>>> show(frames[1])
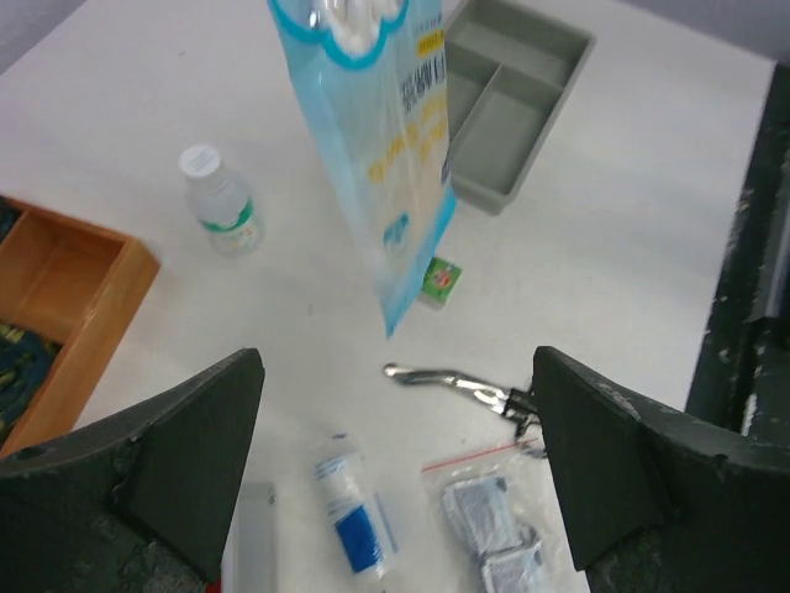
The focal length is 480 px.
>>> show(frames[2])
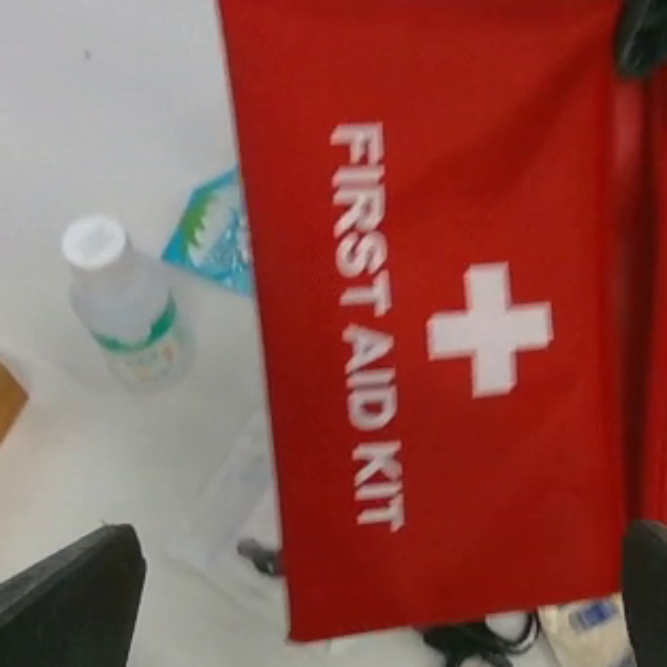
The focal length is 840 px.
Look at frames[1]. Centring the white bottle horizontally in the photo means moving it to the right.
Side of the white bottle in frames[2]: left.
